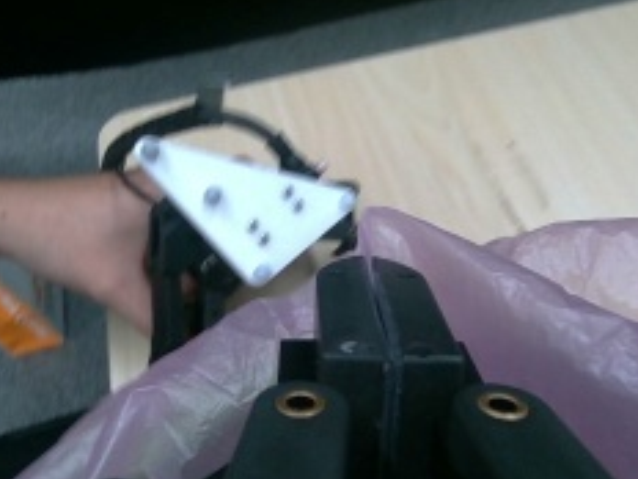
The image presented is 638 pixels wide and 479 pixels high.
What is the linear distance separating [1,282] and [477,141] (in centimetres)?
86.4

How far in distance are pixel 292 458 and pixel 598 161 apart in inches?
15.75

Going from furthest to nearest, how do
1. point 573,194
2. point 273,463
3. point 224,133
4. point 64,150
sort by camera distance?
1. point 64,150
2. point 224,133
3. point 573,194
4. point 273,463

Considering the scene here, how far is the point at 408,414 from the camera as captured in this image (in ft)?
0.260

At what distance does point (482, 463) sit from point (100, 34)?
130.1 centimetres

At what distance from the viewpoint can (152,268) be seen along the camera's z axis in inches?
11.68

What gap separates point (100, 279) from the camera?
30.3cm

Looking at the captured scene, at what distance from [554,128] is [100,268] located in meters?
0.315

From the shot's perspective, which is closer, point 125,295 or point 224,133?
point 125,295

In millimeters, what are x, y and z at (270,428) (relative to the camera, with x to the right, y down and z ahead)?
(-5, 21, 66)

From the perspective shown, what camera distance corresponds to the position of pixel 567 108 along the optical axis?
0.434 meters

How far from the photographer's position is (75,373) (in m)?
1.135

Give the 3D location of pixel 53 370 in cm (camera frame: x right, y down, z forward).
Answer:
(-51.7, 25.5, 114.0)

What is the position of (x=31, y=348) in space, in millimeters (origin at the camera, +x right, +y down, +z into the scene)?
(-559, 211, 1137)

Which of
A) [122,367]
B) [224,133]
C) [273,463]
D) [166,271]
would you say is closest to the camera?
[273,463]

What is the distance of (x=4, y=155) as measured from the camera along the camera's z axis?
1464 millimetres

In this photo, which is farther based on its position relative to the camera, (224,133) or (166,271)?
(224,133)

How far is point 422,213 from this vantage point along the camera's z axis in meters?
0.390

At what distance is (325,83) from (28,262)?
0.850 ft

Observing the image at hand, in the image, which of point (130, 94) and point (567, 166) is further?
point (130, 94)

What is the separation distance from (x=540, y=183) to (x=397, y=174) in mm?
94

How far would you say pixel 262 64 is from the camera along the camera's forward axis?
141.3 cm

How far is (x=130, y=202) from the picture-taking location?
1.004 ft
